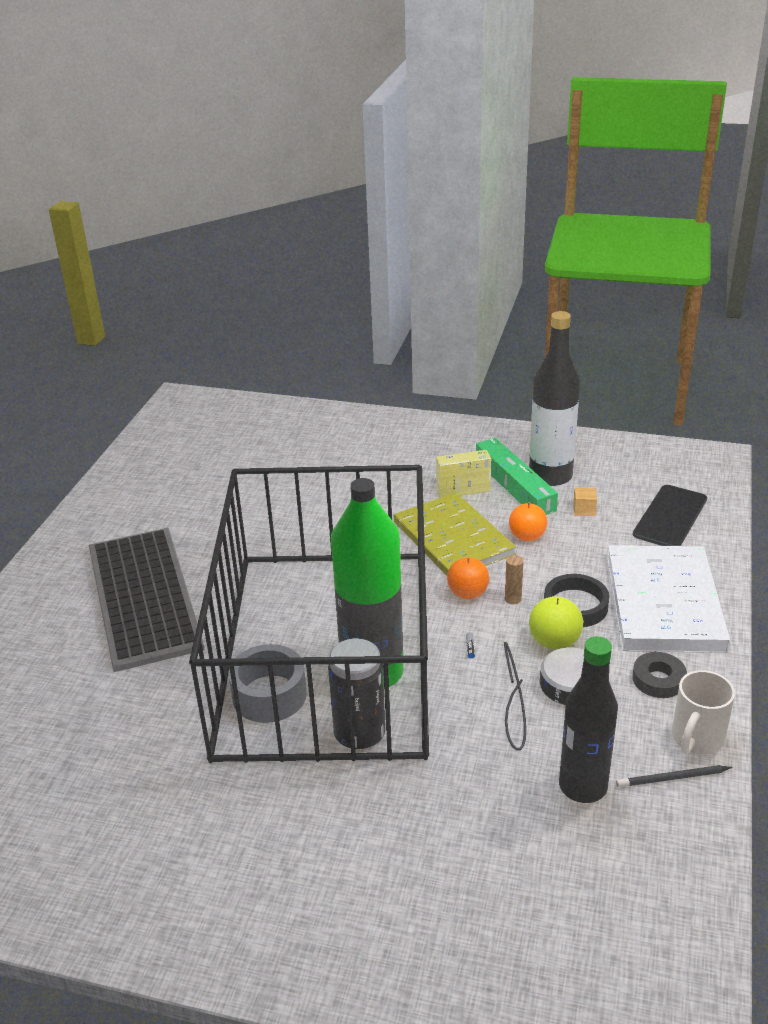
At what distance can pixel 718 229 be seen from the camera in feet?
14.336

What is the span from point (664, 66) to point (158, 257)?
2.845m

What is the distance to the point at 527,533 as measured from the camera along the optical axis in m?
1.741

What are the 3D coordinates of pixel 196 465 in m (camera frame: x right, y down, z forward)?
(-0.336, -0.083, 1.985)

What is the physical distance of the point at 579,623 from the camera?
153.5 centimetres

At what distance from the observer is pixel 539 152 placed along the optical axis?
5202 mm

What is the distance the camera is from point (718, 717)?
53.70 inches

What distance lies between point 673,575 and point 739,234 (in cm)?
227.2

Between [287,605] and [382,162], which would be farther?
[382,162]

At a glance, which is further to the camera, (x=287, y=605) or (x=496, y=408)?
(x=496, y=408)

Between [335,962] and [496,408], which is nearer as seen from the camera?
[335,962]

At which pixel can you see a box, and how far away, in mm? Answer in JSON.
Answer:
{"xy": [518, 477], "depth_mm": 1852}

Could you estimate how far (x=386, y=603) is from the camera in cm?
142.9

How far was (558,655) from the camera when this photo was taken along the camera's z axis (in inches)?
59.26

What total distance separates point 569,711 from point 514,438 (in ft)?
2.721

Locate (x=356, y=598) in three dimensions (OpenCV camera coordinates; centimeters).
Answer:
(-3.5, 11.1, 141.7)

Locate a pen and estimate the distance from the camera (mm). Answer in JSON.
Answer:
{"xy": [671, 775], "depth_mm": 1363}

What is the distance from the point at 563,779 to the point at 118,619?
0.689 meters

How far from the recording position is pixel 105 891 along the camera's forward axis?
126.5cm
